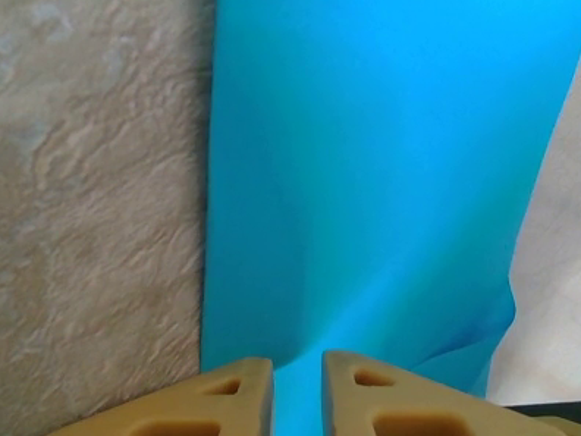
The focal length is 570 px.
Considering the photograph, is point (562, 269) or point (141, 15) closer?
point (141, 15)

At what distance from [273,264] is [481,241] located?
0.068 m

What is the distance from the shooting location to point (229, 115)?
0.070 meters

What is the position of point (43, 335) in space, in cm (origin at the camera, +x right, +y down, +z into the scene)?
(-2.8, 1.3, 6.5)

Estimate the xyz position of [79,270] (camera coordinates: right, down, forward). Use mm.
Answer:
(-24, 6, 65)

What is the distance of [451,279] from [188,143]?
8.5cm

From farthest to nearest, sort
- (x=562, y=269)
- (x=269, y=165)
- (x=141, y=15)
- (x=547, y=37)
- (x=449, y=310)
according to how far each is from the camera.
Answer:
(x=562, y=269)
(x=449, y=310)
(x=547, y=37)
(x=269, y=165)
(x=141, y=15)

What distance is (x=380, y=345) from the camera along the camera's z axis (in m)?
0.121

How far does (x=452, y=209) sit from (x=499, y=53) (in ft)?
0.107

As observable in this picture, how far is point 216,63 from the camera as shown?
65mm

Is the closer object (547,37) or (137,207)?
(137,207)

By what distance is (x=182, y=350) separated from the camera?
81 mm

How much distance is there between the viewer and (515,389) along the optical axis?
7.93 inches

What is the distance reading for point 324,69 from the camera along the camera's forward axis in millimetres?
78

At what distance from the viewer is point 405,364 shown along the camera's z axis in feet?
0.438

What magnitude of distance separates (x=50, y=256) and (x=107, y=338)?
0.048 ft

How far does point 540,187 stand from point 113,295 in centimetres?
12.0

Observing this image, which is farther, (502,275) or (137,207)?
(502,275)

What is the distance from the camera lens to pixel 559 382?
243 mm

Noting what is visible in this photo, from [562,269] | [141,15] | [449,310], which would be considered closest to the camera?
[141,15]

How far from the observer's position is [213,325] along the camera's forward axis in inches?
3.26

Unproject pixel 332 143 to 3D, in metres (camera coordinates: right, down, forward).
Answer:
(0.006, -0.011, 0.085)

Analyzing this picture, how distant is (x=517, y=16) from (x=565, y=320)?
146mm
